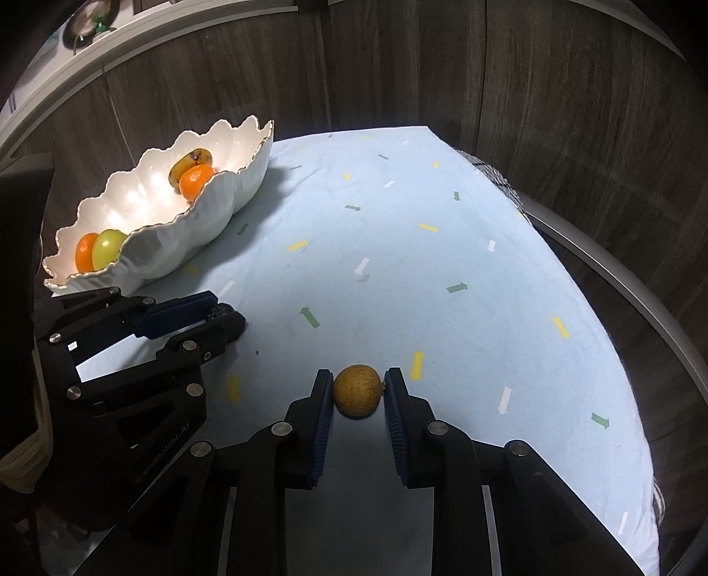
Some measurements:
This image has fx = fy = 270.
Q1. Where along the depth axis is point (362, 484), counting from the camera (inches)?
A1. 4

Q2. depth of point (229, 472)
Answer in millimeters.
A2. 61

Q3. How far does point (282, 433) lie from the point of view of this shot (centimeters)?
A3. 7

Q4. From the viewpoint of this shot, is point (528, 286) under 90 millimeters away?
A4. No

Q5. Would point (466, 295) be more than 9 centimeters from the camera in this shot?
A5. Yes

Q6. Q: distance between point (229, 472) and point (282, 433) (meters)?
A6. 0.02

